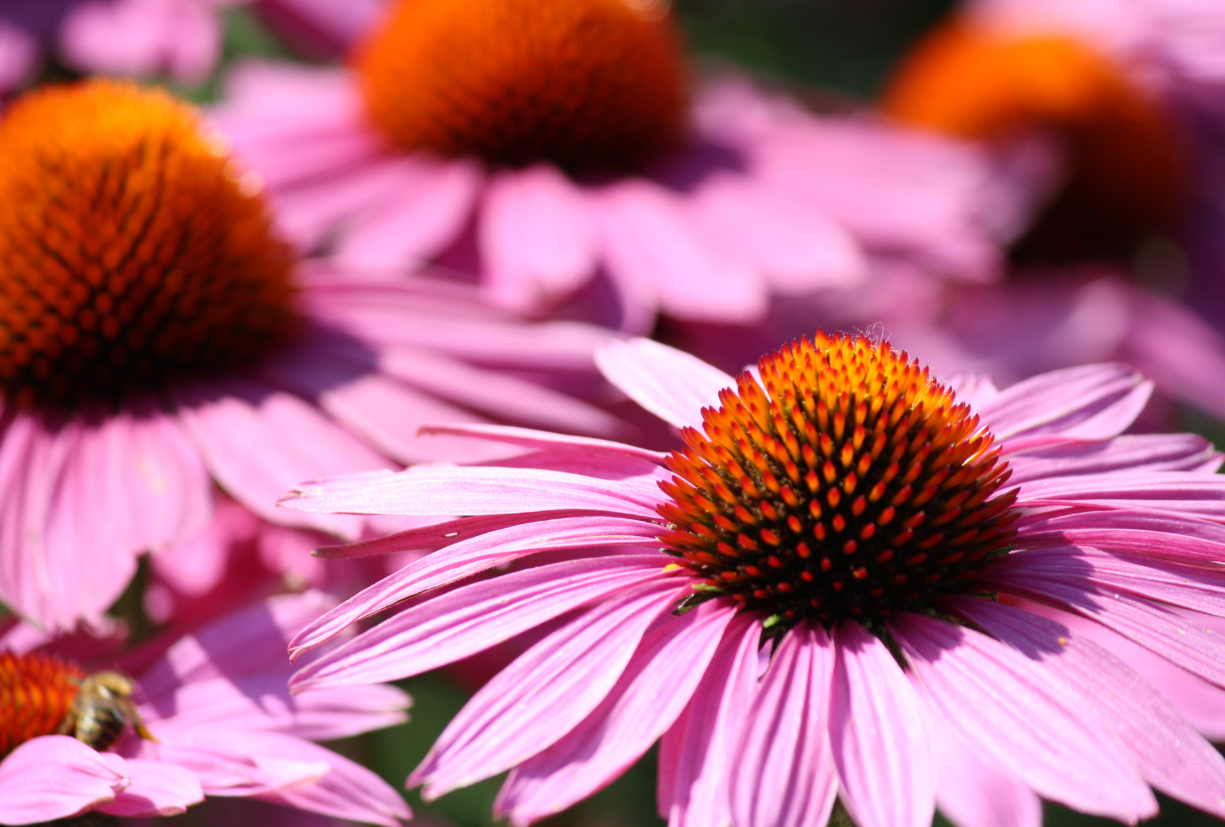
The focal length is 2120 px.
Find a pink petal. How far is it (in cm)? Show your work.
Pixel: (471, 494)
Endpoints: (291, 494), (658, 494)
Apparent span = 658 - 291 = 367 px
Physical span ≈ 3.8 cm
Distance = focal length · physical span / apparent span = 2120 · 3.8 / 367 = 22.0 cm
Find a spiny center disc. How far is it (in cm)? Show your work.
Pixel: (838, 487)
Endpoints: (664, 489), (1014, 491)
Apparent span = √((1014 - 664)² + (491 - 489)²) = 350 px
Physical span ≈ 3.6 cm
Distance = focal length · physical span / apparent span = 2120 · 3.6 / 350 = 21.8 cm
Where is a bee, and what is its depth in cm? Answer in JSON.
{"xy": [104, 711], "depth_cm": 22.0}
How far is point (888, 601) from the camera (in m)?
0.214
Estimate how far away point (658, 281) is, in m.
0.311
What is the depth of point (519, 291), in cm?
30.2
